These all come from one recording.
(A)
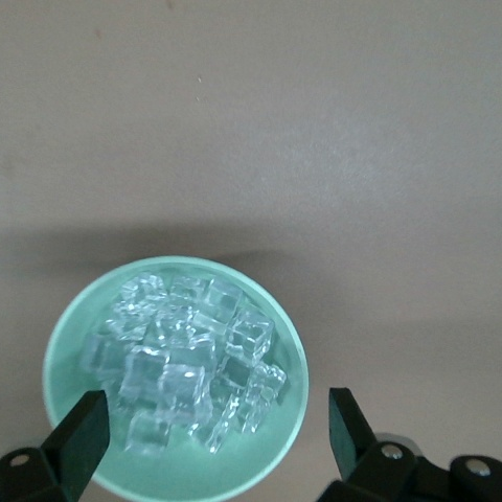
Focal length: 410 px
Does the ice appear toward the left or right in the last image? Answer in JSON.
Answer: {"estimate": "left"}
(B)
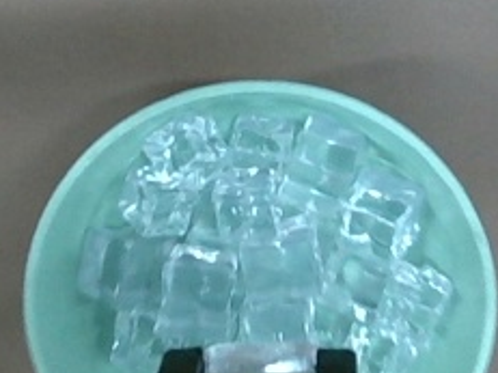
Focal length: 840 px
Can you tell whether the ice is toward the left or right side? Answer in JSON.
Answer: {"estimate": "right"}
